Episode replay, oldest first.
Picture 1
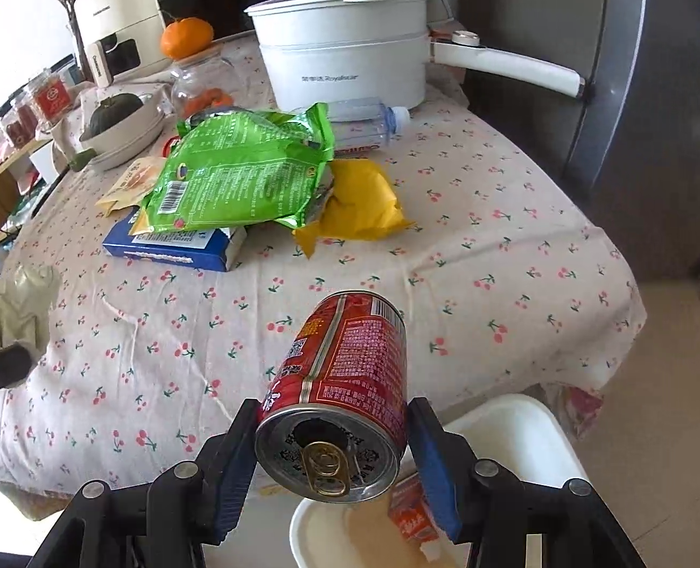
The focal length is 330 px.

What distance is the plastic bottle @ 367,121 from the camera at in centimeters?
around 38.7 cm
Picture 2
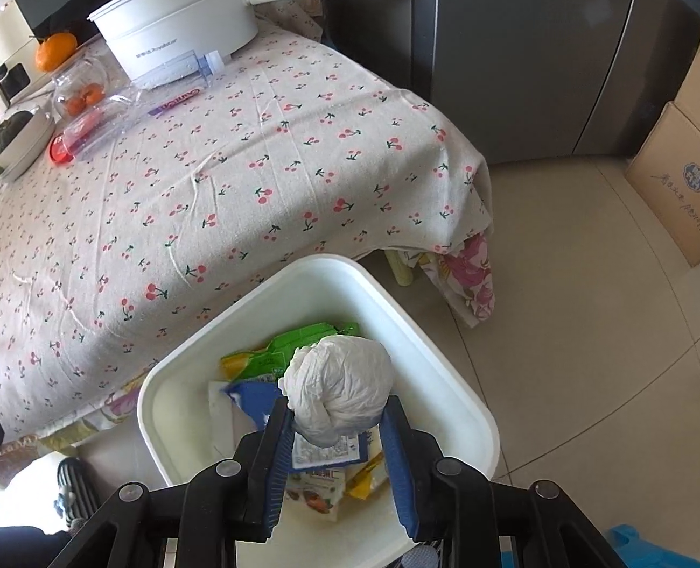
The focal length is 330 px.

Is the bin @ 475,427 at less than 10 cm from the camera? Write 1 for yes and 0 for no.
0
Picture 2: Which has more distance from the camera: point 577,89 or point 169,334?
point 577,89
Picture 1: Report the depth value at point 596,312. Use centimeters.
around 20.9 cm
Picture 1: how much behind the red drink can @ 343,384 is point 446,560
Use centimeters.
around 20.9 cm
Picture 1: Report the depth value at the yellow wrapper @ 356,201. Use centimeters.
around 26.1 cm
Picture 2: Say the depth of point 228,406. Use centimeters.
around 29.2 cm
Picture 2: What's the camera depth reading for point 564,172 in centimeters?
around 65.3 cm
